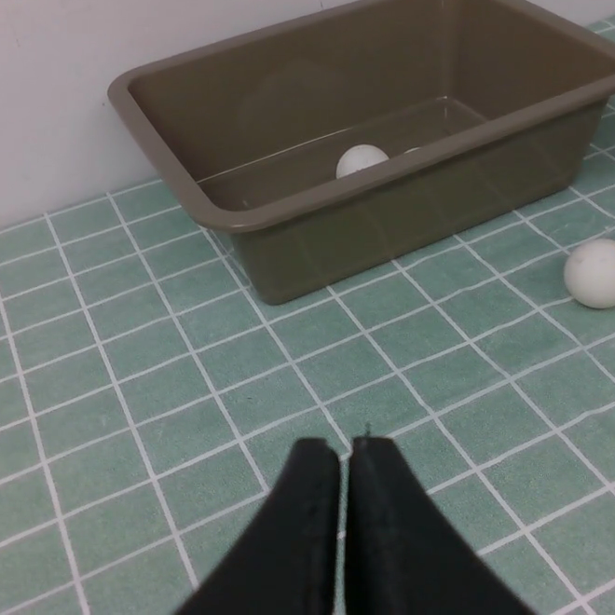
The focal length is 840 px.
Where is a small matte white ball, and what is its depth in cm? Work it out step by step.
Location: (600, 266)
Endpoints: (601, 239), (601, 308)
Apparent size = 308 - 239 = 69 px
True size ~ 4.0 cm
Depth = focal length * true size / apparent size = 840 * 4.0 / 69 = 48.7 cm
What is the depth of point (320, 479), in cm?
10.0
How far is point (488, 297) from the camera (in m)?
0.517
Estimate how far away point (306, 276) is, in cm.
51.8
